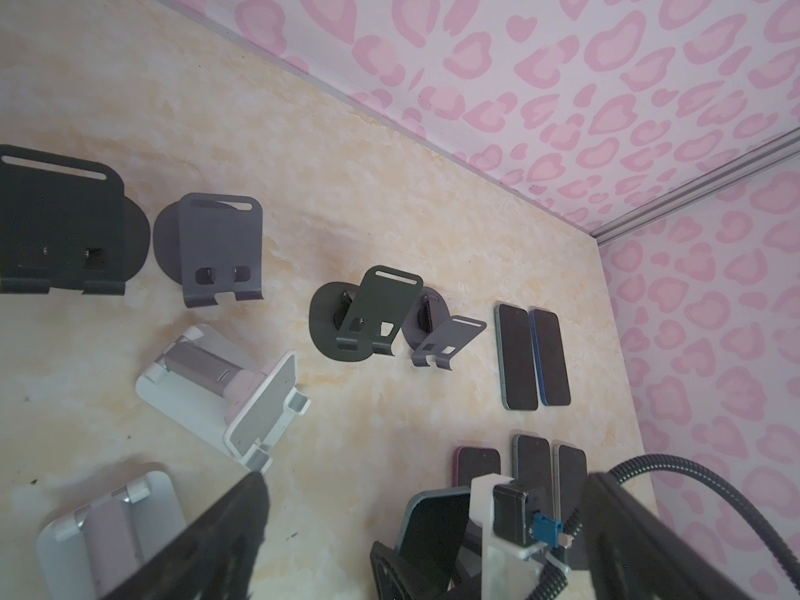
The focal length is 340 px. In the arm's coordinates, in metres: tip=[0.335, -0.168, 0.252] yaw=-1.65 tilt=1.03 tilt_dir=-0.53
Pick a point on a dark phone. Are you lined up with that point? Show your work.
Dark phone: at (514, 340)
Going straight down, the gripper lands at: (243, 472)
Error right in the picture ~ 0.340 m
Error up in the picture ~ 0.162 m
Picture right, in the arm's axes = (cos(yaw), sin(yaw)) = (cos(-1.65), sin(-1.65)) = (-0.079, -0.997)
Picture up, in the arm's axes = (-sin(yaw), cos(yaw)) = (0.997, -0.079)
Move = error right * picture right + error up * picture up = 0.340 * (-0.079, -0.997) + 0.162 * (0.997, -0.079) = (0.135, -0.352) m
Goal = tip + move = (0.335, -0.168) + (0.135, -0.352) = (0.470, -0.520) m
Distance to move = sqrt(0.135**2 + (-0.352)**2) = 0.377 m
Lined up (within 0.02 m)? 0.377 >= 0.02, so no
